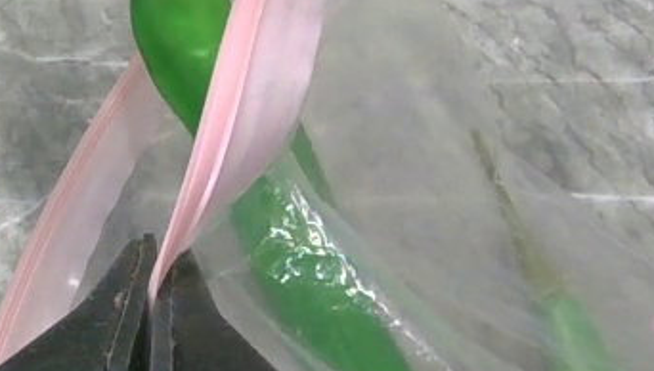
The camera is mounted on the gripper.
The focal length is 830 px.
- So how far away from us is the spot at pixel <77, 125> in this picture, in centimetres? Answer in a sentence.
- The spot at pixel <77, 125> sits 29.2 cm from the camera.
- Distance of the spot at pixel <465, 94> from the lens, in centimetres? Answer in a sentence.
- Looking through the camera, the spot at pixel <465, 94> is about 28.9 cm away.
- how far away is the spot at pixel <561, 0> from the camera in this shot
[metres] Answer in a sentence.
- In camera coordinates, the spot at pixel <561, 0> has a depth of 0.296 m.
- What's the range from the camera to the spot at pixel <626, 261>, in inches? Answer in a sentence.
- The z-distance from the camera to the spot at pixel <626, 261> is 10.8 in.
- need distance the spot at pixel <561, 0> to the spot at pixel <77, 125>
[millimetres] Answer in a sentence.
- The spot at pixel <561, 0> and the spot at pixel <77, 125> are 174 mm apart.
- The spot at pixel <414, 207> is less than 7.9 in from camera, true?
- Nope.
